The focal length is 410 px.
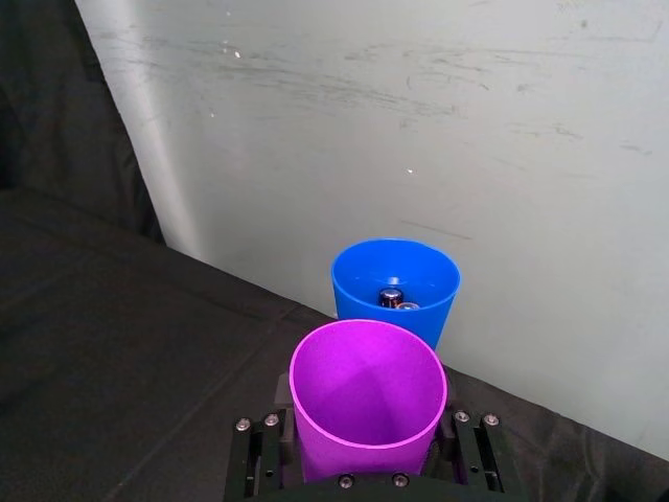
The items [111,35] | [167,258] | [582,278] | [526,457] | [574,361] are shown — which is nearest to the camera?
[526,457]

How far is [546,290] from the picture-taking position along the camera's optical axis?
2.029 feet

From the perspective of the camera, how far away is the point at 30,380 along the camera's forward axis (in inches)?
14.57

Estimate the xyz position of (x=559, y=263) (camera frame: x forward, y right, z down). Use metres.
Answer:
(0.586, 0.324, 0.016)

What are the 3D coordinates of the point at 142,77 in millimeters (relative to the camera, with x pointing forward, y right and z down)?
(838, -392, -357)

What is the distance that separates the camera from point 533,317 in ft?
2.150

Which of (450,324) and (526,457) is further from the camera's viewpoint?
(450,324)

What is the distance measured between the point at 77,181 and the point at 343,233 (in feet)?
1.735

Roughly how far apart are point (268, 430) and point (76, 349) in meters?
0.357

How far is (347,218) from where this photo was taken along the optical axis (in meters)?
0.747

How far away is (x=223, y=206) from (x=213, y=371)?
1.964 feet

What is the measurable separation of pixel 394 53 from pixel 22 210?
23.85 inches

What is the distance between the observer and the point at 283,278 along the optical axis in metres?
0.947

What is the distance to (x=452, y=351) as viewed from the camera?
790 mm

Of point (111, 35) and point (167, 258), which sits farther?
point (111, 35)

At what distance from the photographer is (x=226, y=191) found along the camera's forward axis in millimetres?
887

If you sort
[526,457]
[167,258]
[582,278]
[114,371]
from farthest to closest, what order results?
1. [582,278]
2. [167,258]
3. [114,371]
4. [526,457]

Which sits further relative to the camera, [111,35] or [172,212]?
[172,212]

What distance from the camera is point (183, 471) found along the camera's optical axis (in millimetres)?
303

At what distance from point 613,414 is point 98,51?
47.19 inches

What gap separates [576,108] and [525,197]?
0.417ft

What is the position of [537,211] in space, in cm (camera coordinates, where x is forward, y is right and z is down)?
(56.4, 28.1, -5.5)

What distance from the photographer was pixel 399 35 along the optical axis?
54.2 centimetres
